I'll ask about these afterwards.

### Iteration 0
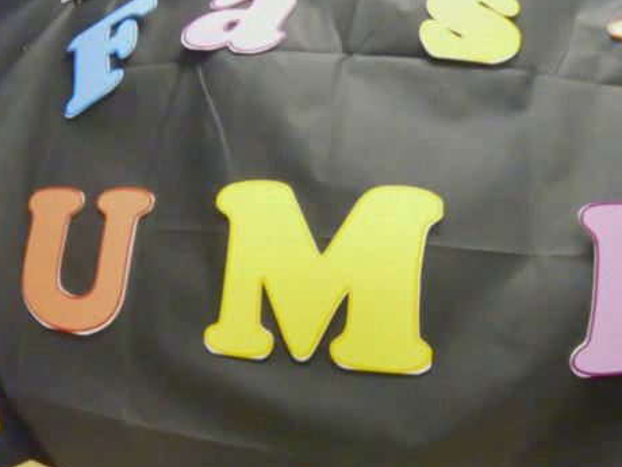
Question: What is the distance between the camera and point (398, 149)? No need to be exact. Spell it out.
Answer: six hundred eighty-seven millimetres

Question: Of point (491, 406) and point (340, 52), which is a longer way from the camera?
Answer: point (340, 52)


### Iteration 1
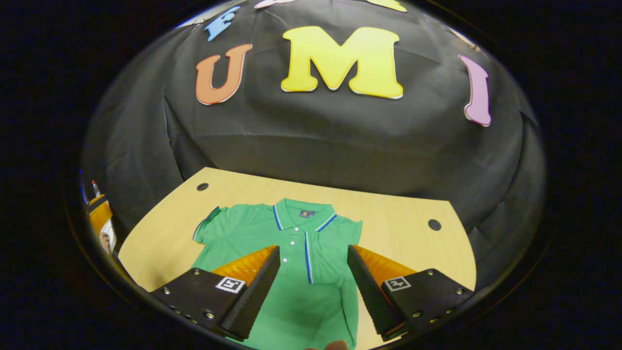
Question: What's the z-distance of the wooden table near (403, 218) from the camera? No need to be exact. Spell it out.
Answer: four hundred millimetres

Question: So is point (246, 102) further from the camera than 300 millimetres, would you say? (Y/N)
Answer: Y

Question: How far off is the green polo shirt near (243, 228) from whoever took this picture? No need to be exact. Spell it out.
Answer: three hundred sixty-three millimetres


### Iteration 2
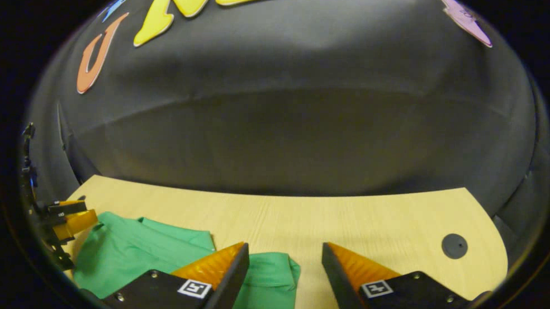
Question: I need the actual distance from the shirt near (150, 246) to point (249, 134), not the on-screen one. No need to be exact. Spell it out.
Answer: two hundred forty-two millimetres

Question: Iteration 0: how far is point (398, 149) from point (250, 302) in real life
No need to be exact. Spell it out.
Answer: three hundred fifty-nine millimetres

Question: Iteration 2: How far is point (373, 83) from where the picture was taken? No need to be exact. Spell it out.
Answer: one hundred eighty-two millimetres

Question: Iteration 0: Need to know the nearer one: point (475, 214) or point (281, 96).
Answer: point (475, 214)

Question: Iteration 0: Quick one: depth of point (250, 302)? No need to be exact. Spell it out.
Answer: six hundred sixty-three millimetres

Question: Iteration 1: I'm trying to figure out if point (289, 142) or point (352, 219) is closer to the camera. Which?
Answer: point (352, 219)

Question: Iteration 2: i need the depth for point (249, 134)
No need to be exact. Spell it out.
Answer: two hundred fifty-one millimetres

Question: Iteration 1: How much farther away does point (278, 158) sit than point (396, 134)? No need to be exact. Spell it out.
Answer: one hundred sixty millimetres

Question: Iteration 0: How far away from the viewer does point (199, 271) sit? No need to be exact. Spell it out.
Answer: six hundred ninety-five millimetres

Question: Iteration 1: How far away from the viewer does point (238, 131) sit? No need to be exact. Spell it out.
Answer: five hundred ten millimetres

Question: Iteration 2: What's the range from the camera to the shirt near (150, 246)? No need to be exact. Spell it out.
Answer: one hundred eighty millimetres

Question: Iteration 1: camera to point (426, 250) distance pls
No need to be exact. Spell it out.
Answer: two hundred eighty-two millimetres

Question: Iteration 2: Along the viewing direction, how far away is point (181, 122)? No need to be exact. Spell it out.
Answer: two hundred sixty millimetres

